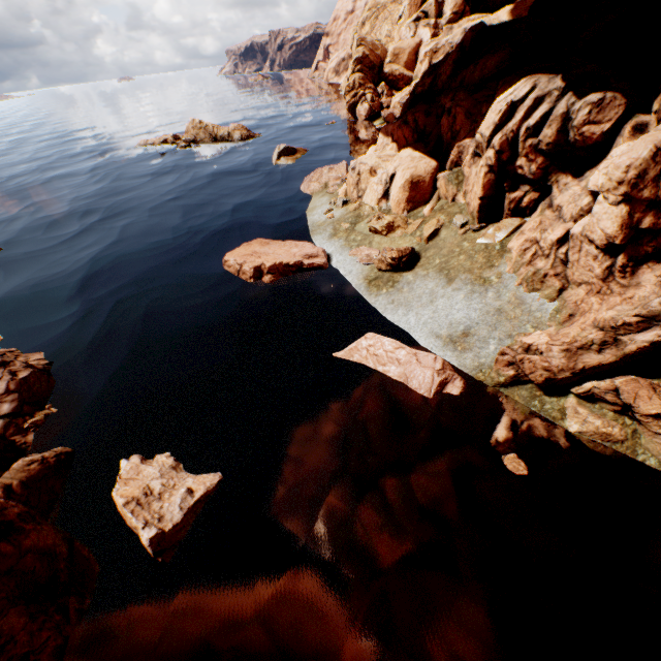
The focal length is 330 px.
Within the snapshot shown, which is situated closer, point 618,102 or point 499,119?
point 618,102

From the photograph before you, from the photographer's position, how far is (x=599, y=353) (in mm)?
8273

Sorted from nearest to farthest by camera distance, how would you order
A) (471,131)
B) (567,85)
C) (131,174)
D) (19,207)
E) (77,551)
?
(77,551), (567,85), (471,131), (19,207), (131,174)

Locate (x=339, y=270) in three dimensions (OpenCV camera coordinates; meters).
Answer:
(0.41, -2.83, 15.49)

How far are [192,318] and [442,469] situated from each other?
10873 millimetres

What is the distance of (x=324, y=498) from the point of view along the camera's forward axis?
7773 millimetres

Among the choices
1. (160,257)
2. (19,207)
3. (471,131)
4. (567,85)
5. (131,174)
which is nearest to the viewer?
(567,85)

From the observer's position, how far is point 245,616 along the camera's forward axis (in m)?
6.29

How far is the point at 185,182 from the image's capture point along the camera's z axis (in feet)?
96.2

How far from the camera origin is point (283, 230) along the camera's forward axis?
19.4 meters

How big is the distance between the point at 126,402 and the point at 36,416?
2689 mm

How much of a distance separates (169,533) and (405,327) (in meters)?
9.03

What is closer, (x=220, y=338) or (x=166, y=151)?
(x=220, y=338)

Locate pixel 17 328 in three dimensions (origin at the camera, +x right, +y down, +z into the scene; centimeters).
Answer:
(-1363, -7, 1438)

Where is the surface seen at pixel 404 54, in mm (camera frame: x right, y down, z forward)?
(9154, -34247, 40969)

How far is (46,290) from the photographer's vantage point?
16.6 metres

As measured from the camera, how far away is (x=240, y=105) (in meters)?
69.4

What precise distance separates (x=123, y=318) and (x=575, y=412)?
16433mm

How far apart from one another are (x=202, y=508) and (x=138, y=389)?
507 cm

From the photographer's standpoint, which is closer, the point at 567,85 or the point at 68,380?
the point at 567,85

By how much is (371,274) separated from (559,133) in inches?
298

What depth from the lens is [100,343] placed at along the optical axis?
13.0m

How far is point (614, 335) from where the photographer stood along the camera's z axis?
8000mm
